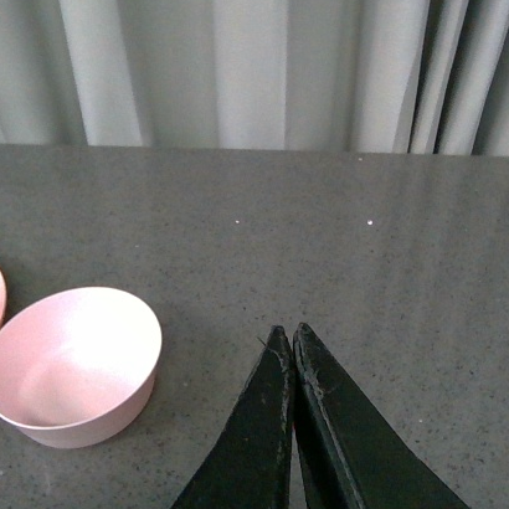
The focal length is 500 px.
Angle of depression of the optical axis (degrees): 39
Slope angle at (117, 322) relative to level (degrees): 65
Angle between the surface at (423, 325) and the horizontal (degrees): 0
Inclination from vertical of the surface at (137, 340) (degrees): 26
